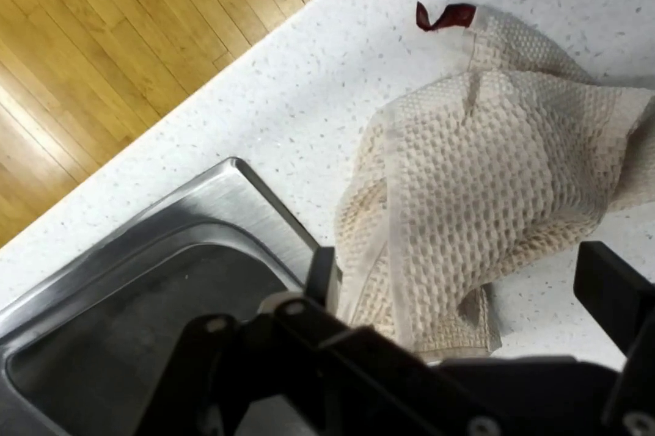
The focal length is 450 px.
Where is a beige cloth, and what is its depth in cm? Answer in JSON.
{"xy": [516, 149], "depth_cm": 19.1}
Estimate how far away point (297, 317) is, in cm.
11.0
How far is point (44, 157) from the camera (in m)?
1.386
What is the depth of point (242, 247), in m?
0.325
